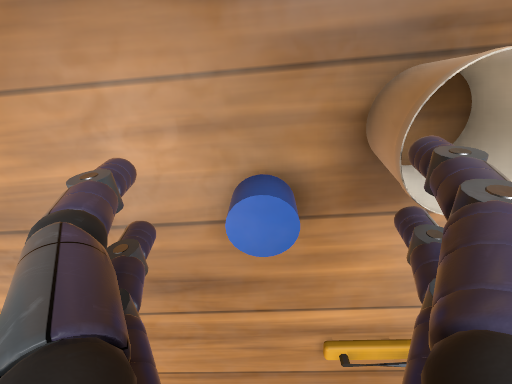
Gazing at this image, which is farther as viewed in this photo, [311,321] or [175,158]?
[311,321]

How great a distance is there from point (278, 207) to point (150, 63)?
0.153 meters

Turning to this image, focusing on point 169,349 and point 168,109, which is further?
point 169,349

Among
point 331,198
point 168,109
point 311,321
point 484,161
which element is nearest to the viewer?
point 484,161

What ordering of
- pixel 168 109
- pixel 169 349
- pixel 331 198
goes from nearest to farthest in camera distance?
pixel 168 109, pixel 331 198, pixel 169 349

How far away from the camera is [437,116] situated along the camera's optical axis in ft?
0.678

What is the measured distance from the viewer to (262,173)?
235mm

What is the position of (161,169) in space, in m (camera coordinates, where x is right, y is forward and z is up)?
(-0.090, 0.237, 0.021)

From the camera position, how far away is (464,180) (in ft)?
0.283

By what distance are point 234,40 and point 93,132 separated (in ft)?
0.484

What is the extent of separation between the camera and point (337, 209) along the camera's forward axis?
0.820 ft

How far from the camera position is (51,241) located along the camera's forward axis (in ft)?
0.224

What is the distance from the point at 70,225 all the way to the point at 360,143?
213 mm

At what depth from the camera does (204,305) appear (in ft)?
1.053

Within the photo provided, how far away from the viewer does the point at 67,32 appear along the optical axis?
0.618 feet

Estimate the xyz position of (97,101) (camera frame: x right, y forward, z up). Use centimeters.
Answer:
(-13.4, 21.1, 7.7)

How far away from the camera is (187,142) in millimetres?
224

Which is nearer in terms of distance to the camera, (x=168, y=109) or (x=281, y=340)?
(x=168, y=109)

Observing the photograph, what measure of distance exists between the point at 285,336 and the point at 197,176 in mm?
258

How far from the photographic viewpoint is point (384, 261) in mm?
278

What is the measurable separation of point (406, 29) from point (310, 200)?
0.153m

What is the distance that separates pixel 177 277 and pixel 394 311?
0.901 feet

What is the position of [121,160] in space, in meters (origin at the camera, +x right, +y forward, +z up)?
(-0.077, 0.142, 0.018)
